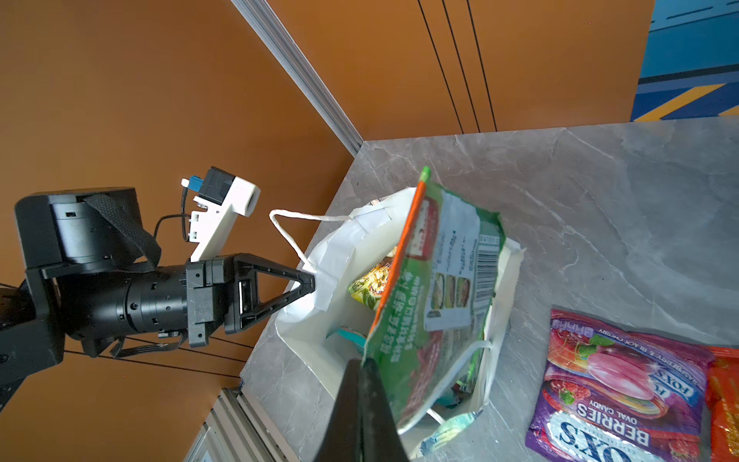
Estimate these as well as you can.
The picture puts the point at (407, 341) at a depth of 4.0 in.
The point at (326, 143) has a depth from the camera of 29.9 in.
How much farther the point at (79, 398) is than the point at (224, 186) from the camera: 8.0 in.
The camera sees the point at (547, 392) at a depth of 12.2 in.
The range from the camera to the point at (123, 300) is 8.6 in.
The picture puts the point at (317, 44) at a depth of 23.2 in.
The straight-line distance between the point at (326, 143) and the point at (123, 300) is 24.3 in.
